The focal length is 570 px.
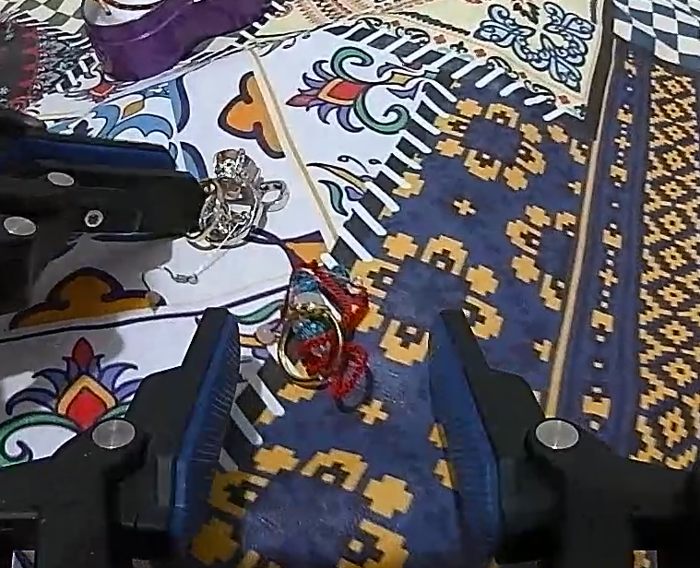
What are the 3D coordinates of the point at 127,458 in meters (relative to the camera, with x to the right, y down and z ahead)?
(-0.032, 0.027, 0.077)

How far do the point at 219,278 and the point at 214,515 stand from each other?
71 mm

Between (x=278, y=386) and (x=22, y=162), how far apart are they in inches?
3.55

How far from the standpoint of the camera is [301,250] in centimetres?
16.0

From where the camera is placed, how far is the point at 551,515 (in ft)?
0.234

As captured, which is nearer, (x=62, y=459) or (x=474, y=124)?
(x=62, y=459)

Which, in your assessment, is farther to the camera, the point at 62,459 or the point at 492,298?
the point at 492,298

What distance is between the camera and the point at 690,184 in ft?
0.641

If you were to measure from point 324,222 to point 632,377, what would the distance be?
9.8 cm

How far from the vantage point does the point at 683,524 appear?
2.67 inches

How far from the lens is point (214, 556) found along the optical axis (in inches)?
3.80

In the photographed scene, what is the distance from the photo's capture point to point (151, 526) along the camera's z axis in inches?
2.75

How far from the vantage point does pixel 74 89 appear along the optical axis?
10.22 inches

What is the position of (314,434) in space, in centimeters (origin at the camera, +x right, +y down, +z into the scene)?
(-0.7, 3.4, 12.4)

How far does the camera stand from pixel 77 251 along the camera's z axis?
0.508ft

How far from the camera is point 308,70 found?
20.3 centimetres

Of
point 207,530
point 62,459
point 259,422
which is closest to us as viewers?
point 62,459

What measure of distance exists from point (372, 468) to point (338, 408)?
1.8 centimetres

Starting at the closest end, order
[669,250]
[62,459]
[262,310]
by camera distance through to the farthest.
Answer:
[62,459], [262,310], [669,250]

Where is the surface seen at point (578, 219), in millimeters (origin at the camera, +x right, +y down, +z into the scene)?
(77, -20, 181)

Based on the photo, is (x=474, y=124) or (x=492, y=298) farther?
(x=474, y=124)

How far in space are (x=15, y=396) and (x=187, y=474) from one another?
0.233ft

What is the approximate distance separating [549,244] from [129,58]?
209 mm
